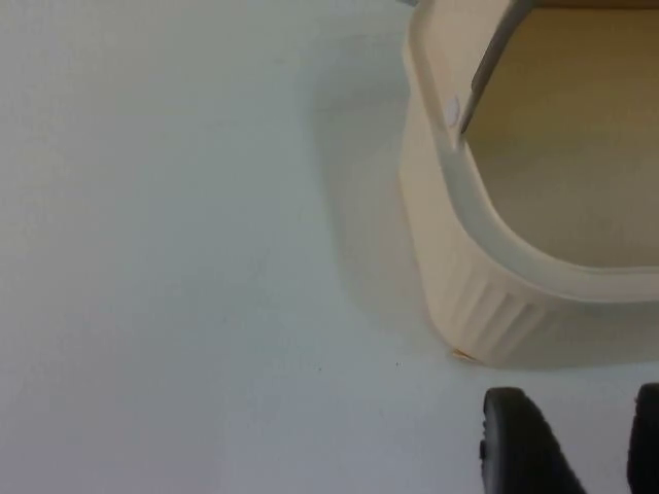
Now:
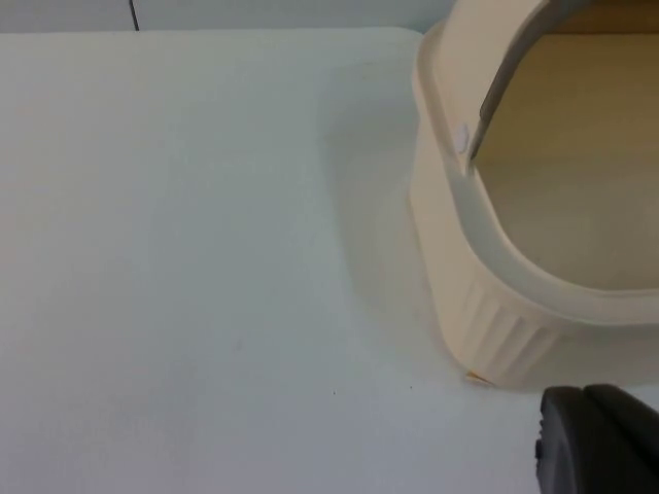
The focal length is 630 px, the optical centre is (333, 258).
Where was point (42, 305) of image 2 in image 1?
[22, 279]
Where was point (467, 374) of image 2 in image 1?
[454, 351]
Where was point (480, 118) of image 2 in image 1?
[471, 91]
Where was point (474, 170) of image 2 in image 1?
[464, 144]
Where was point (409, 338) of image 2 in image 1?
[396, 314]
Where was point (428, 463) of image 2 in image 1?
[414, 439]
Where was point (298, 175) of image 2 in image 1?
[284, 149]
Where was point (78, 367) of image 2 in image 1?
[59, 343]
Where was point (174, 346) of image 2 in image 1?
[158, 322]
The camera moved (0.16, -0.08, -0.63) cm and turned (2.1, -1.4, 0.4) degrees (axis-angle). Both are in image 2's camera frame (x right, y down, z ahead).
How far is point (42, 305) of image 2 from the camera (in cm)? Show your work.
Match in image 1: (22, 279)
Lens distortion: small
Without the rotation = (22, 279) rotated by (-2.1, 1.4, -0.4) degrees = (41, 304)
Parallax in x = 41 - 42 = -1 px, too small to triangulate
Estimated depth ≈ 45.3 cm
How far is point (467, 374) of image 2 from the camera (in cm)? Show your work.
Match in image 1: (454, 351)
Lens distortion: small
Without the rotation = (454, 351) rotated by (-2.1, 1.4, -0.4) degrees = (472, 374)
Parallax in x = 472 - 467 = 5 px, too small to triangulate
Estimated depth ≈ 44.3 cm
